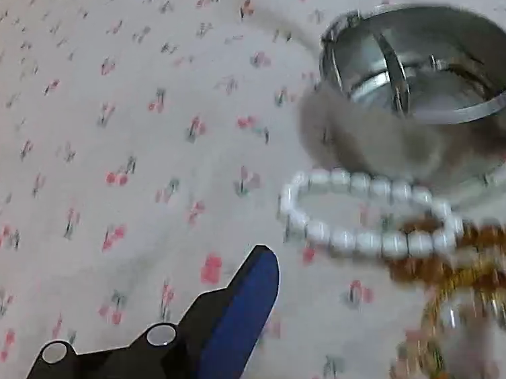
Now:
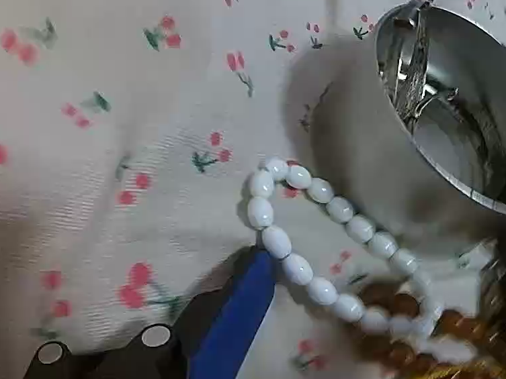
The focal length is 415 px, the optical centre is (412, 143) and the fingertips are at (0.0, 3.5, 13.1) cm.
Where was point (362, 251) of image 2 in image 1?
[382, 203]
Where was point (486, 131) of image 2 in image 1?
[482, 75]
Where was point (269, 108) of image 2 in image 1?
[288, 141]
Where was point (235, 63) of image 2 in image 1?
[249, 124]
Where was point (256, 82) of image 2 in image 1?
[272, 130]
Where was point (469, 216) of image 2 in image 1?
[458, 140]
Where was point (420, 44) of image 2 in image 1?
[383, 45]
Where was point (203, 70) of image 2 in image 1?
[226, 137]
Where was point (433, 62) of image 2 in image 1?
[402, 52]
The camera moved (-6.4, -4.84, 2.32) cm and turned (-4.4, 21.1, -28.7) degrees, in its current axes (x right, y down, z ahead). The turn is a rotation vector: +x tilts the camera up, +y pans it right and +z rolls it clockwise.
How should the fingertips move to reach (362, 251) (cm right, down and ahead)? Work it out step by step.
Match in image 1: (382, 203)
Lens distortion: small
Without the rotation = (382, 203) rotated by (4.4, -21.1, 28.7) degrees = (203, 112)
Parallax in x = 203 - 362 = -159 px
Pixels from centre = 203 - 412 = -209 px
Depth = (focal length × move right - pixels from centre × move ahead) / parallax = (415 × (-6.4) - (-209) × 2.32) / (-159) = (-2656 - (-484.88)) / (-159) = -2171.12 / (-159) = 13.7 cm
Right of the camera = (x - centre x) × depth / focal length = (362 - 412) × 13.7 / 415 = -1.7 cm
Down from the camera = (y - centre y) × depth / focal length = (251 - 143) × 13.7 / 415 = 3.6 cm
Offset = (right, down, depth) - fingertips = (-1.7, 3.6, 13.7) - (0.0, 3.5, 13.1) = (-1.7, 0.1, 0.6) cm
Between the fingers? maybe
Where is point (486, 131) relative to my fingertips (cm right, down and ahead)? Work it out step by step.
Match in image 1: (482, 75)
Lens distortion: small
Without the rotation = (482, 75) rotated by (4.4, -21.1, 28.7) degrees = (366, 48)
Parallax in x = 366 - 486 = -120 px
Pixels from centre = 366 - 412 = -46 px
Depth = (focal length × move right - pixels from centre × move ahead) / parallax = (415 × (-6.4) - (-46) × 2.32) / (-120) = (-2656 - (-106.72)) / (-120) = -2549.28 / (-120) = 21.2 cm
Right of the camera = (x - centre x) × depth / focal length = (486 - 412) × 21.2 / 415 = 3.8 cm
Down from the camera = (y - centre y) × depth / focal length = (131 - 143) × 21.2 / 415 = -0.6 cm
Offset = (right, down, depth) - fingertips = (3.8, -0.6, 21.2) - (0.0, 3.5, 13.1) = (3.8, -4.1, 8.1) cm
Between the fingers? no
